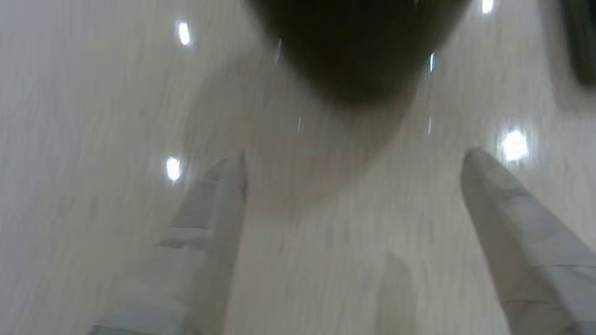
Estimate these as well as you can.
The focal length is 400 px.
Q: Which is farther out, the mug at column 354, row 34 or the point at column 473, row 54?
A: the point at column 473, row 54
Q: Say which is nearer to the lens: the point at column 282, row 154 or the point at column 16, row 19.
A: the point at column 282, row 154
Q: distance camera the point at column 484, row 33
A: about 20.7 cm
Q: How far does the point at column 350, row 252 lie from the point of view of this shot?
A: about 18.2 cm
